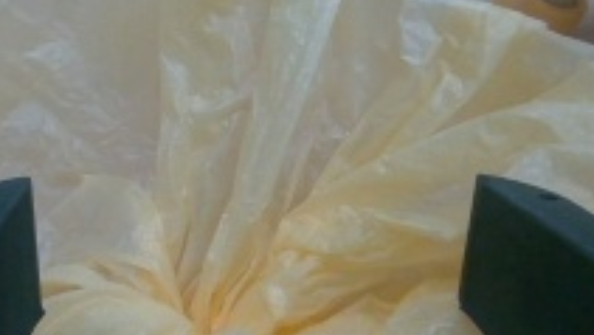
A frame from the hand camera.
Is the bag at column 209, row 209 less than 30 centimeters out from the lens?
Yes.
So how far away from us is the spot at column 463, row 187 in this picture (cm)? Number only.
12.8
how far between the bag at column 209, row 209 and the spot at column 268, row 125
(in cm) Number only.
3.0
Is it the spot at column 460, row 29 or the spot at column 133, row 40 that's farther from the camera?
spot at column 133, row 40
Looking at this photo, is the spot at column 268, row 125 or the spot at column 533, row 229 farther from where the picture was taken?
spot at column 268, row 125
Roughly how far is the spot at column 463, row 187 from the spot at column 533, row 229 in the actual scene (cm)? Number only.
3.9
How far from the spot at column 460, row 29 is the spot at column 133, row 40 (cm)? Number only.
8.1
